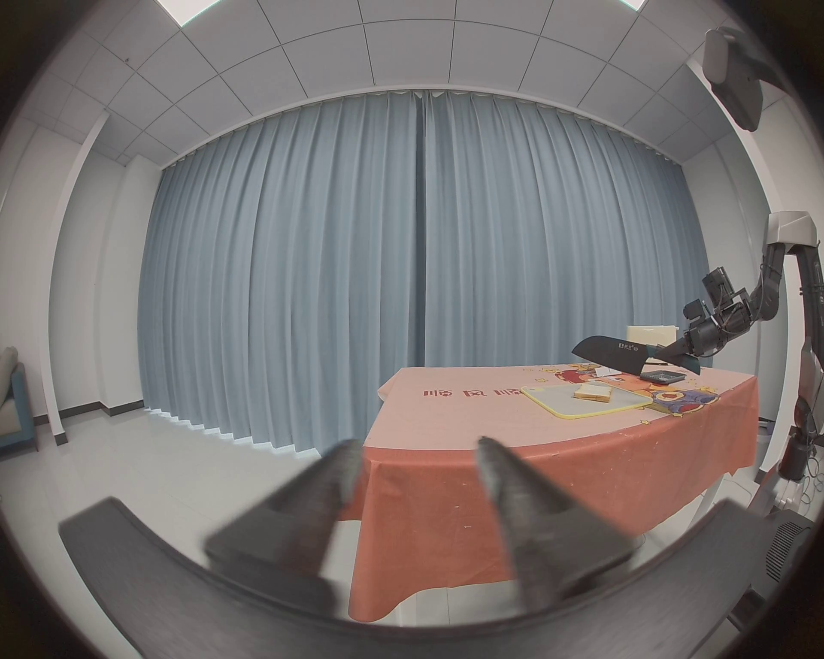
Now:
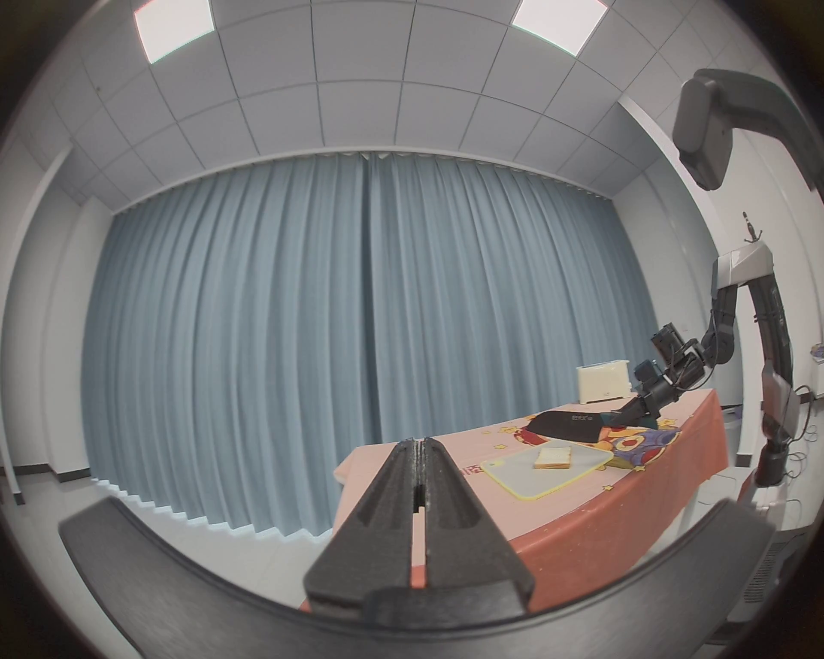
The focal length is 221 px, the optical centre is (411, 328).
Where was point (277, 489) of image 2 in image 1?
[320, 411]
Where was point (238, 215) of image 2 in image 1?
[290, 156]
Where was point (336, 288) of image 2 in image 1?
[389, 223]
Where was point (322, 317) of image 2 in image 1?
[375, 251]
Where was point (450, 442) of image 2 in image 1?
[492, 371]
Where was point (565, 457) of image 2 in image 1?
[605, 393]
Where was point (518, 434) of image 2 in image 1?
[559, 374]
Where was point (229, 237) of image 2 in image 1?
[282, 177]
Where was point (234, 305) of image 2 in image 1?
[289, 240]
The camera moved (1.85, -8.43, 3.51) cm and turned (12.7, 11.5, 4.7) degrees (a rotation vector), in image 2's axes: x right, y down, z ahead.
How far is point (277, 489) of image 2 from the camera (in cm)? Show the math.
Same point in image 1: (320, 411)
Lens distortion: too large to triangulate
Estimated depth ≈ 99.3 cm
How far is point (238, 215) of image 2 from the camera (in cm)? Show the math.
Same point in image 1: (290, 156)
Lens distortion: too large to triangulate
Estimated depth ≈ 132.7 cm
